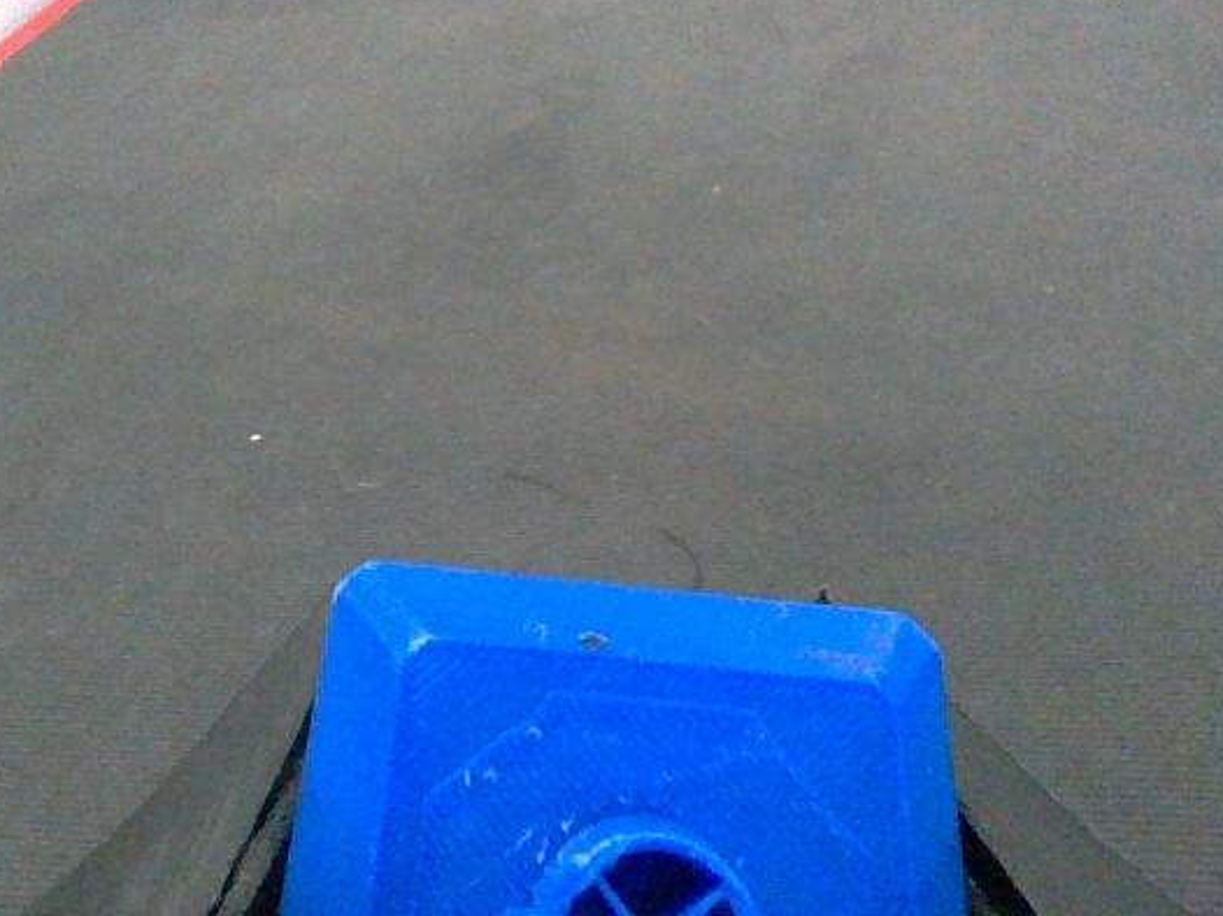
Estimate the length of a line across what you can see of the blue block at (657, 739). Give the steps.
Physical size ≈ 4.6 cm
Endpoints: (312, 739), (947, 739)
Apparent size = 947 − 312 = 635 px
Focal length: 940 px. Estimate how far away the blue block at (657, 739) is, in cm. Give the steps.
Depth = focal length × physical size / apparent size = 940 × 4.6 / 635 = 6.8 cm
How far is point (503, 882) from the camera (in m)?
0.061
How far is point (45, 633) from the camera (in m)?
0.361
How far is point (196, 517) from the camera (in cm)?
39.8
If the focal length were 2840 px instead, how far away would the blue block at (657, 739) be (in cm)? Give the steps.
Depth = focal length × physical size / apparent size = 2840 × 4.6 / 635 = 20.6 cm
